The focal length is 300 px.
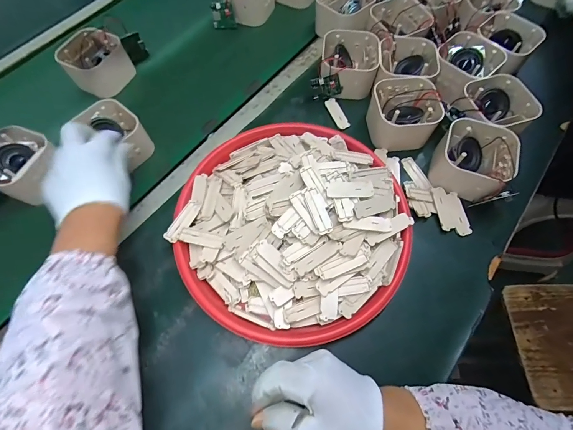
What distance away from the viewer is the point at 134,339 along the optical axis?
0.312 m

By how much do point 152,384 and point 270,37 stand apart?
2.002 ft

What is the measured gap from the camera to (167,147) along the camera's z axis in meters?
0.491

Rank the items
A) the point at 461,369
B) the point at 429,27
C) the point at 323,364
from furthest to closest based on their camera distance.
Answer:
the point at 461,369, the point at 429,27, the point at 323,364

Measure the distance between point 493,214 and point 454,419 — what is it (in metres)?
0.256

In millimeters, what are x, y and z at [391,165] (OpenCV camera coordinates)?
(154, -72, 440)

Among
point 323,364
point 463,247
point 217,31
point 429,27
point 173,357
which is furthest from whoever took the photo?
point 217,31

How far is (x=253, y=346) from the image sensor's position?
0.348 m

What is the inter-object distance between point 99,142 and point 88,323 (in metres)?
0.211

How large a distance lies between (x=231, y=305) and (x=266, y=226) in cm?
10.2

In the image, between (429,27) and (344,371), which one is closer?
(344,371)

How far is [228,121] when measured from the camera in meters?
0.488

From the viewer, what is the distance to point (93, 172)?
0.346 metres

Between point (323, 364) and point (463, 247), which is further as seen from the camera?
point (463, 247)

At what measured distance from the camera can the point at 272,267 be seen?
35.5cm

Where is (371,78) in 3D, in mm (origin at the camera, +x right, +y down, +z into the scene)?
(133, -213, 470)

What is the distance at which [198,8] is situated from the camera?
2.027 ft

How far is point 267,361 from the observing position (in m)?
0.344

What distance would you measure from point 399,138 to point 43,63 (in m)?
0.627

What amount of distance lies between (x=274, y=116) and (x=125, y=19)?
1.287 feet

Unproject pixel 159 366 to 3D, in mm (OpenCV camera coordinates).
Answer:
(-145, 173, 343)

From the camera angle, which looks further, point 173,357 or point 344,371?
point 173,357

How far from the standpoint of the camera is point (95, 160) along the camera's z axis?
0.350m
